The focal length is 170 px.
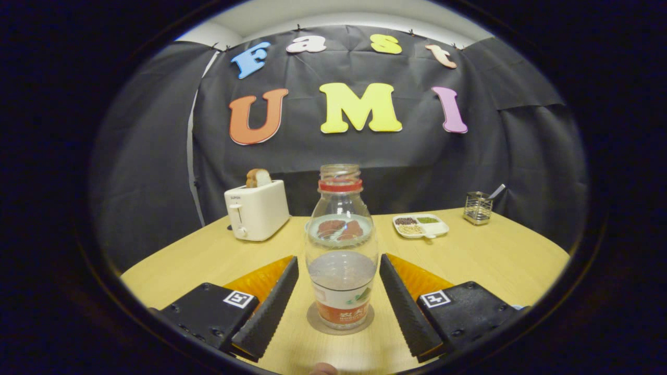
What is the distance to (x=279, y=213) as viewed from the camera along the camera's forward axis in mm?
525

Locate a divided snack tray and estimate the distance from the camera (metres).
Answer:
(420, 226), 0.465 metres

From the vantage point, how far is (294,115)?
2.129ft

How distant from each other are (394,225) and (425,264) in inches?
9.61

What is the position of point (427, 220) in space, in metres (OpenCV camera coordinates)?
(0.292, 0.100, 0.503)

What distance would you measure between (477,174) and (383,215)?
583mm

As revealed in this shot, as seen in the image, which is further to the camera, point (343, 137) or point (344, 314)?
point (343, 137)

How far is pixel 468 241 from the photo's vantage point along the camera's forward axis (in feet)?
1.13

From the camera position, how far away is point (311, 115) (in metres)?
0.65

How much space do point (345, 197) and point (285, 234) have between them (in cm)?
43.8

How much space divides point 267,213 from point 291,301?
0.30 metres

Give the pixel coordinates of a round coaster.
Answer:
(318, 324)

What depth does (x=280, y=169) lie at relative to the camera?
67.1 cm

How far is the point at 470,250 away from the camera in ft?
0.99

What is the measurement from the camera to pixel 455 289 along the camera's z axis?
6.6cm

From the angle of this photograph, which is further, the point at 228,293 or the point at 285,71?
the point at 285,71

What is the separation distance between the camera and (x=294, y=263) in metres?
0.14

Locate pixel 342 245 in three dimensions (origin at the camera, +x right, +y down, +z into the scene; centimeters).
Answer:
(0.3, 4.1, 11.4)

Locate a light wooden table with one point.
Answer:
(500, 254)

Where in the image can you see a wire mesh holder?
(478, 208)

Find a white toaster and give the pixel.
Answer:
[256, 211]

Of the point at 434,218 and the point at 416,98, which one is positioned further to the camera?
the point at 416,98
